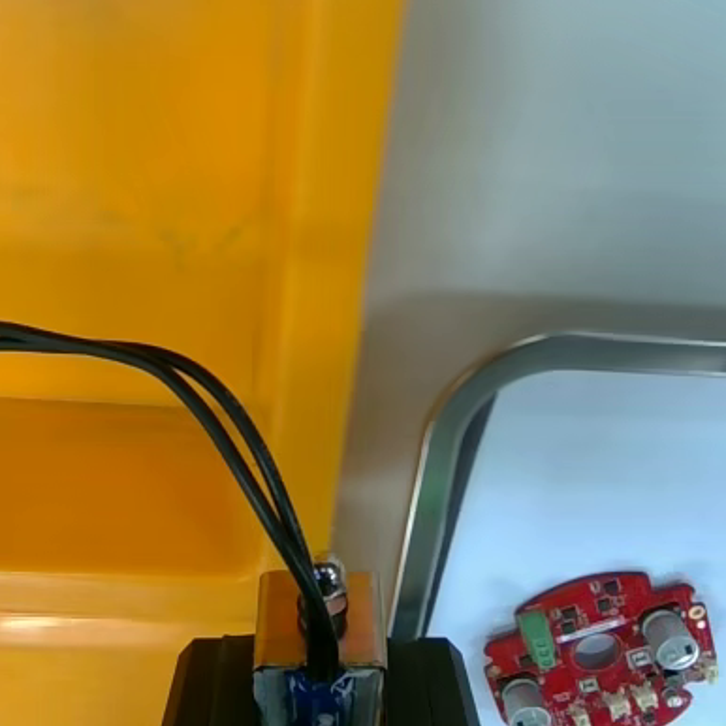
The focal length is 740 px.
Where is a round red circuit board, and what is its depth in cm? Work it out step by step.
Position in the image: (591, 659)
Edges: (491, 688), (710, 633)
Size in pixels = sqrt((710 - 491)^2 + (688 - 633)^2) = 226 px
True size: about 9.0 cm
Distance = focal length * true size / size in pixels = 740 * 9.0 / 226 = 29.5 cm
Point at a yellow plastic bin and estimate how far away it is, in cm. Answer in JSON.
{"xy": [200, 98], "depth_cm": 19.4}
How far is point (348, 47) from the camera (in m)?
0.127
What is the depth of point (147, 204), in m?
0.207
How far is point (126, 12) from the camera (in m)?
0.183
